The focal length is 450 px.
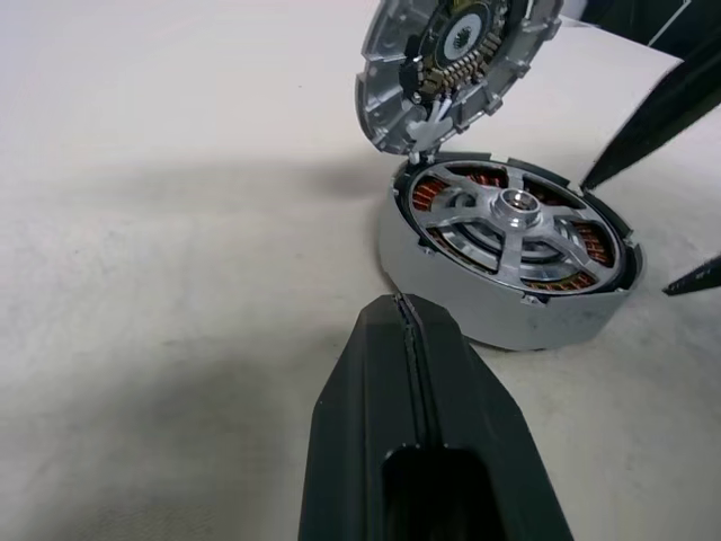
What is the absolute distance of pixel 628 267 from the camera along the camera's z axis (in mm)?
151

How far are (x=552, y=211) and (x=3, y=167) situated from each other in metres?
0.219

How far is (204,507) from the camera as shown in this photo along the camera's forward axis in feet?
0.318

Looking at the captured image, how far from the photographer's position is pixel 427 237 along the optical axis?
0.144 meters

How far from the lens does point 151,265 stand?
0.149 metres

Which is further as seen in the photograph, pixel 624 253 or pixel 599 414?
pixel 624 253

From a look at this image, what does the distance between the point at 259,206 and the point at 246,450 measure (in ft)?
0.347

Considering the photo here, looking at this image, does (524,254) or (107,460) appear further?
(524,254)

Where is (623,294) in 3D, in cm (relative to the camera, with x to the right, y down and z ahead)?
(8.1, 0.7, 13.6)

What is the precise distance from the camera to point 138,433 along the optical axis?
106mm

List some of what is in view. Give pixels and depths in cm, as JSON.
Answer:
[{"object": "lid", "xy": [456, 58], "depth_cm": 15.7}, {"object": "spoked rotor", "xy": [509, 220], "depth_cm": 15.7}]

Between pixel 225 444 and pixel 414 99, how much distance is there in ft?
0.416

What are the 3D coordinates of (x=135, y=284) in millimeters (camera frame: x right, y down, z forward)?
(-72, 4, 141)

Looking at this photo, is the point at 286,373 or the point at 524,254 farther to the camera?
the point at 524,254

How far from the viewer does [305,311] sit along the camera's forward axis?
0.474 ft

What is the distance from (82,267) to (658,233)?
259mm

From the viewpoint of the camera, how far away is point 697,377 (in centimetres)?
15.3

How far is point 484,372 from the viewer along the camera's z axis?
0.227 ft
